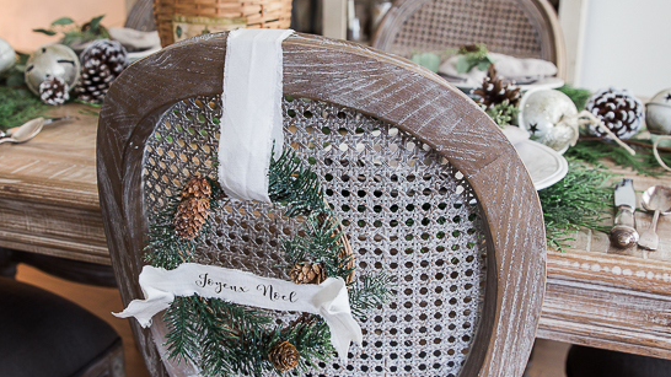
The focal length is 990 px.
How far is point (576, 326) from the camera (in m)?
1.08
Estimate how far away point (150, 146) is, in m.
0.98
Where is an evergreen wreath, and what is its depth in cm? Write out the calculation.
Pixel: (255, 327)
Edge pixels: (167, 348), (337, 221)
Size in pixels = sqrt((337 - 167)^2 + (348 - 221)^2) = 212 px
Physical size: about 21.1 cm
Depth = focal length * physical size / size in pixels = 990 * 21.1 / 212 = 98.5 cm
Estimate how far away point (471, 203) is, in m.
0.91
